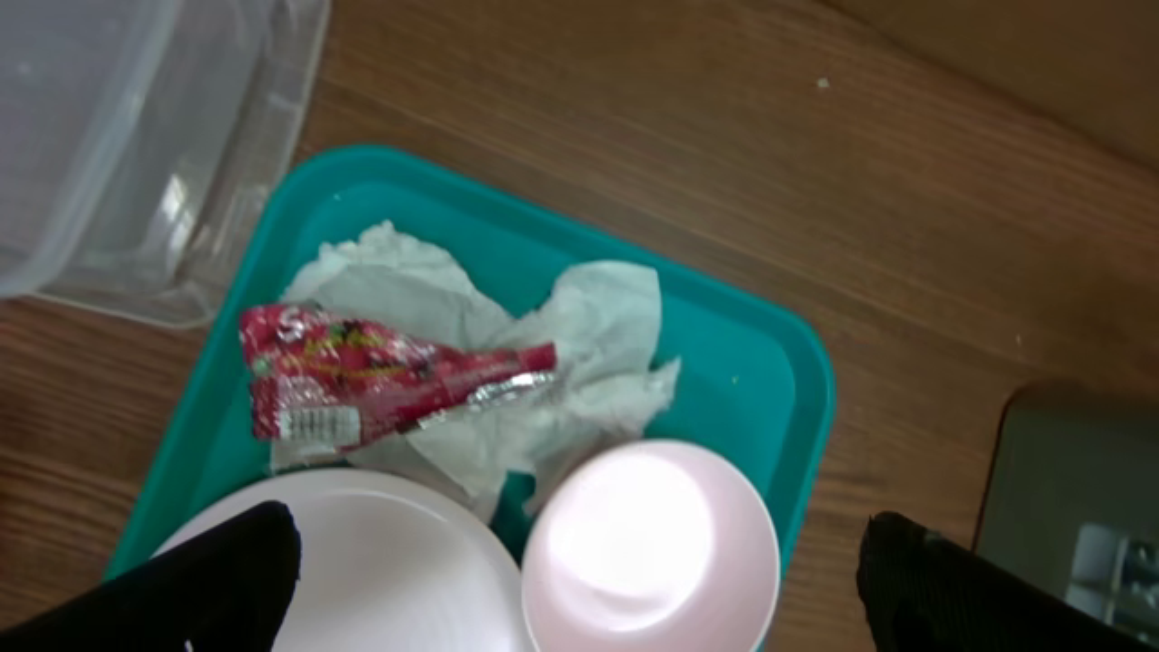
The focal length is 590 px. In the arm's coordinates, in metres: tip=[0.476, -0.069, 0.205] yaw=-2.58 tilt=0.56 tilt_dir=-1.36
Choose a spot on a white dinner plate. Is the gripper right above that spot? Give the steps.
White dinner plate: pixel (408, 587)
Where the gripper would land: (495, 426)
Error right in the picture ≈ -0.040 m
Error up in the picture ≈ -0.078 m
Picture right, in the arm's axes = (cos(yaw), sin(yaw)) = (cos(-2.58), sin(-2.58)) = (-0.846, -0.533)
Picture up, in the arm's axes = (-sin(yaw), cos(yaw)) = (0.533, -0.846)
Move = error right · picture right + error up · picture up = -0.040 · (-0.846, -0.533) + (-0.078) · (0.533, -0.846) = (-0.008, 0.087) m
Goal = tip + move = (0.476, -0.069) + (-0.008, 0.087) = (0.468, 0.018) m
Distance to move = √((-0.008)² + 0.087²) = 0.087 m
Lined up (within 0.02 m)? 0.087 ≥ 0.02, so no
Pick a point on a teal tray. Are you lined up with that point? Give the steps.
Teal tray: pixel (750, 410)
Where the gripper would land: (495, 426)
Error right in the picture ≈ 0.140 m
Error up in the picture ≈ 0.005 m
Picture right, in the arm's axes = (cos(yaw), sin(yaw)) = (cos(-2.58), sin(-2.58)) = (-0.846, -0.533)
Picture up, in the arm's axes = (-sin(yaw), cos(yaw)) = (0.533, -0.846)
Move = error right · picture right + error up · picture up = 0.140 · (-0.846, -0.533) + 0.005 · (0.533, -0.846) = (-0.116, -0.079) m
Goal = tip + move = (0.476, -0.069) + (-0.116, -0.079) = (0.360, -0.148) m
Distance to move = √((-0.116)² + (-0.079)²) = 0.140 m
Lined up (within 0.02 m)? 0.140 ≥ 0.02, so no
